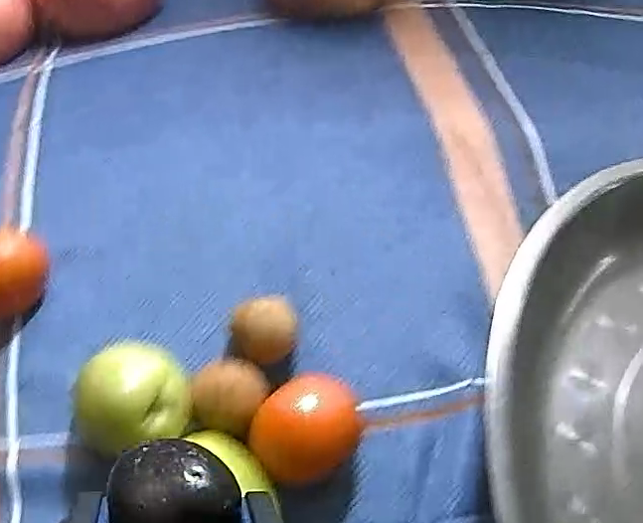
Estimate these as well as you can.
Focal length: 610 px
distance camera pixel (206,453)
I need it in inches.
roughly 4.6in

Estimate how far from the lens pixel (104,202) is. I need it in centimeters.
roughly 26.7cm

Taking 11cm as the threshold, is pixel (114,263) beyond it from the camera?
yep

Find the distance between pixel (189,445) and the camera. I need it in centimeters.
roughly 11.7cm

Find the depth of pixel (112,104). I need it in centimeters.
roughly 30.1cm

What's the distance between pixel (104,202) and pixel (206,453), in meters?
roughly 0.181m

